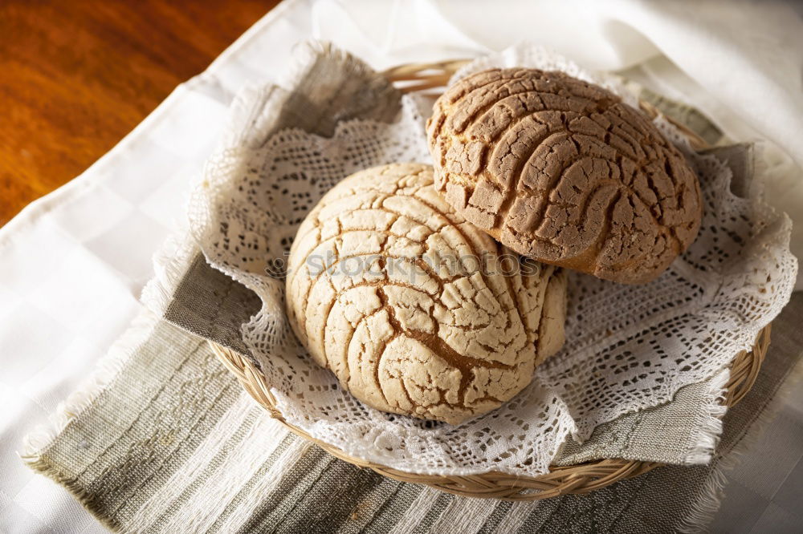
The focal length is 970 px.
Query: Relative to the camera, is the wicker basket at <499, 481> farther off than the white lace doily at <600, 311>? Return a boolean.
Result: False
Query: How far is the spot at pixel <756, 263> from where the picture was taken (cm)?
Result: 43.7
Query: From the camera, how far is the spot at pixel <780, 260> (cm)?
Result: 42.6
